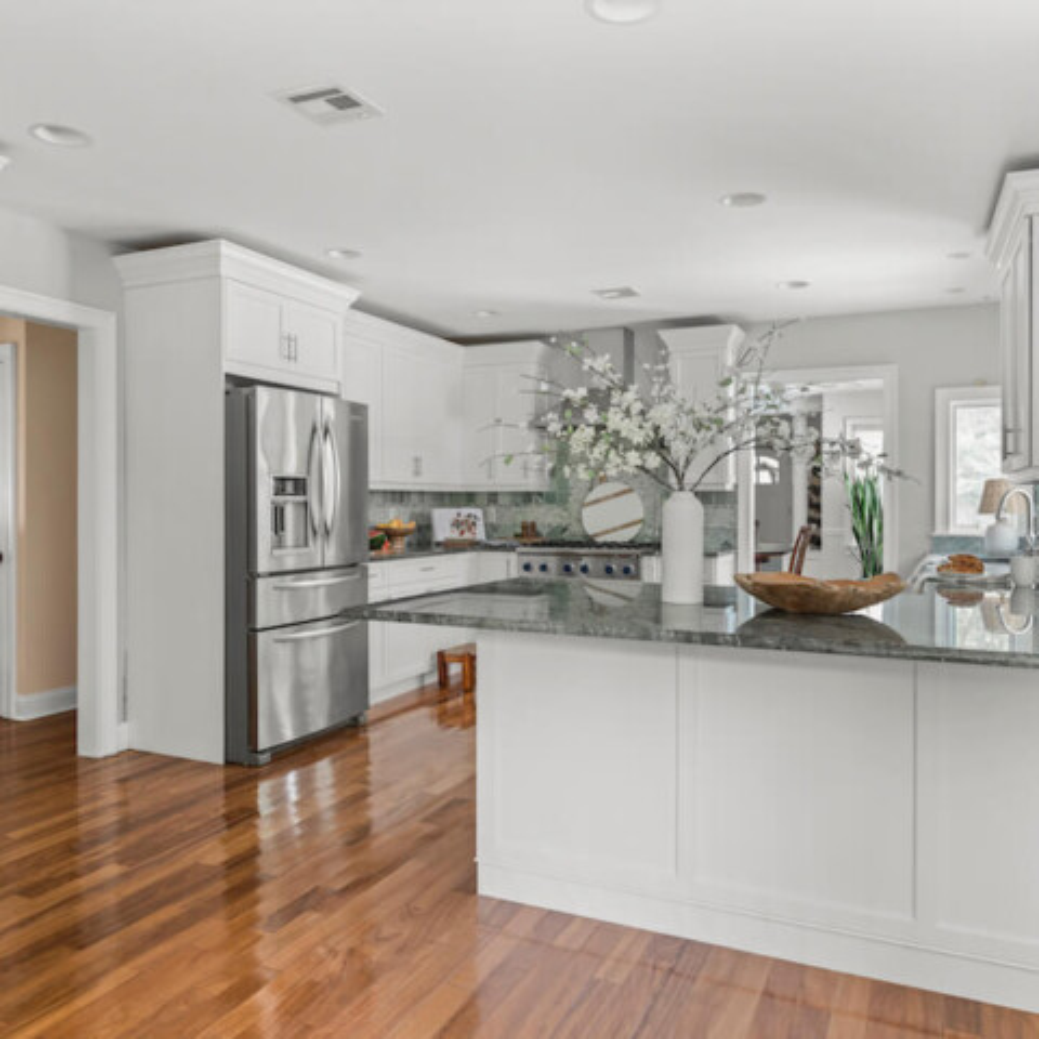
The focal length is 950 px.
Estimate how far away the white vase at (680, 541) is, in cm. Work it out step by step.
Opposite edges: (683, 491), (682, 605)
Real size ≈ 34.3 cm
Apparent size = √((683 − 682)² + (605 − 491)²) = 114 px
Depth = focal length × real size / apparent size = 950 × 34.3 / 114 = 285.8 cm
